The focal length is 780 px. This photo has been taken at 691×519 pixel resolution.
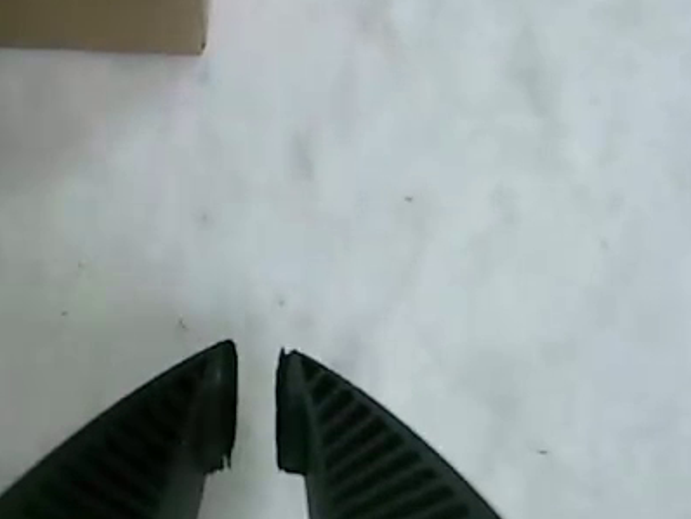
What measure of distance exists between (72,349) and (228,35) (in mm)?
71

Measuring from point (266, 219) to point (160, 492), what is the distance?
70 mm

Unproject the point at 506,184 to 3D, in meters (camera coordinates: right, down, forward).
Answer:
(0.033, -0.015, 0.163)

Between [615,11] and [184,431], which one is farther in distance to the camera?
[615,11]

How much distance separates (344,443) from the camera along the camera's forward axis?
11.1 centimetres

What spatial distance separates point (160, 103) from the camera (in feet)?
0.516

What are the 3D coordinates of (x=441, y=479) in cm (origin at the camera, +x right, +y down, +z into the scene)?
(1.3, 2.9, 10.4)

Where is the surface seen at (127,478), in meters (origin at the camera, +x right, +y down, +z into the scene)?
(-0.029, 0.029, 0.100)

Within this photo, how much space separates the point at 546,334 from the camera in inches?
6.24

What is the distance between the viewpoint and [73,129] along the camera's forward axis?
15.5 cm

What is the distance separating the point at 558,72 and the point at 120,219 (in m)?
0.094

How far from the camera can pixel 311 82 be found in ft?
0.526

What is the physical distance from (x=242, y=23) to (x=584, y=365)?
3.84 inches

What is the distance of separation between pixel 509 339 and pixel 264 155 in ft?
0.201

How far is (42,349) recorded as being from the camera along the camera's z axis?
14.8 centimetres

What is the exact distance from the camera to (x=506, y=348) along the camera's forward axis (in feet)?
0.517

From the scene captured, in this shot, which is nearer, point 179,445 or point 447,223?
point 179,445

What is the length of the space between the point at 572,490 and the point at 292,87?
97 mm

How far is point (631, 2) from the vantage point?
6.63 inches

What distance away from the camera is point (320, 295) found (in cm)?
15.6

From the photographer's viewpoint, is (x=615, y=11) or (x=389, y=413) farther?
(x=615, y=11)
